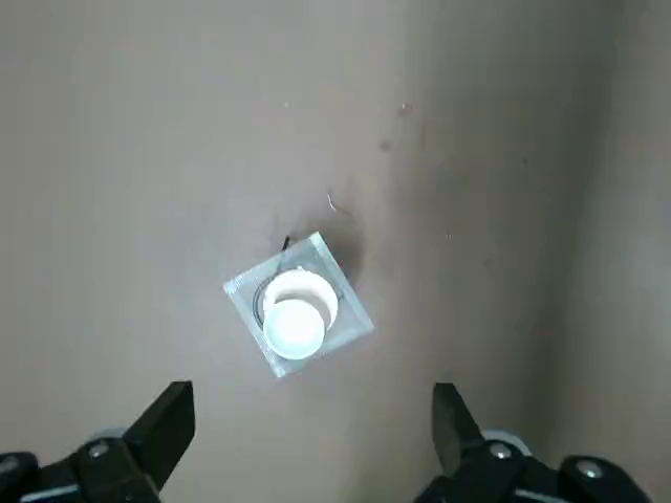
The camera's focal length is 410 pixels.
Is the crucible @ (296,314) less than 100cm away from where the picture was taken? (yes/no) yes
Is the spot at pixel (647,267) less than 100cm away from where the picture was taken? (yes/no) yes
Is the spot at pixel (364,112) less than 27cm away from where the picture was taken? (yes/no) no
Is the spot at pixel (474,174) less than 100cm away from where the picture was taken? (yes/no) yes
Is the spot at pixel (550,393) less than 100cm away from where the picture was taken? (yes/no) yes
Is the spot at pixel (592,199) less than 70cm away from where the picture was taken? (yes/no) yes
